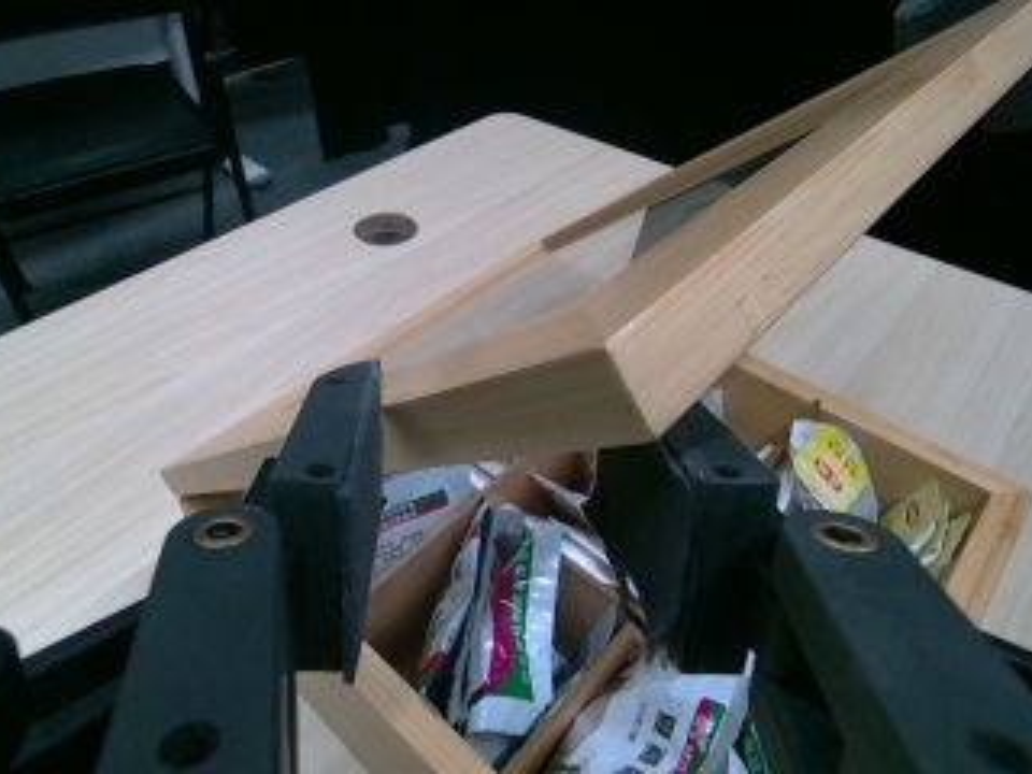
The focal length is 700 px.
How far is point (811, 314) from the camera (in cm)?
45.9
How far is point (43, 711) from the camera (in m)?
0.061
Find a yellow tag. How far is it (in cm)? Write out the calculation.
Pixel: (827, 462)
Edge pixels: (811, 443), (856, 498)
Size in the image = sqrt((856 - 811)^2 + (498 - 443)^2) = 71 px
True size ≈ 2.7 cm
Depth = focal length * true size / size in the image = 700 * 2.7 / 71 = 26.6 cm
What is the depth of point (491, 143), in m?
0.657
